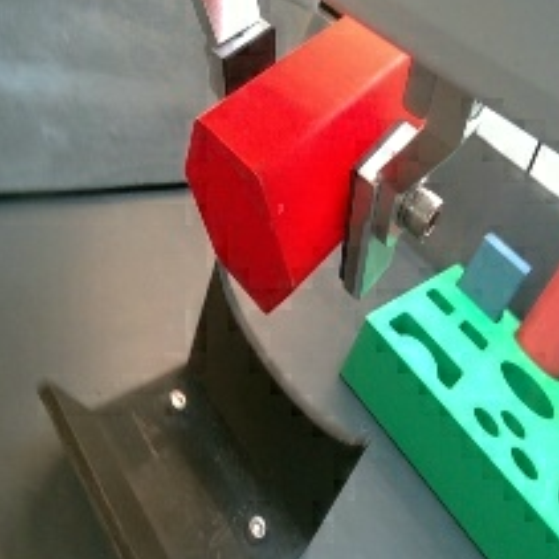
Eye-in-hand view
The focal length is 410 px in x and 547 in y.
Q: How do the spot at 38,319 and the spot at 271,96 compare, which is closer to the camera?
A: The spot at 271,96
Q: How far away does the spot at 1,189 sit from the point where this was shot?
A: Approx. 12.4 inches
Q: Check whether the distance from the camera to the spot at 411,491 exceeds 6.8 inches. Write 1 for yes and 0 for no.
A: 1
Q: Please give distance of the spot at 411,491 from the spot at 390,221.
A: Approx. 9.5 inches
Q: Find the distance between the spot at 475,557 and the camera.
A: Approx. 11.4 inches
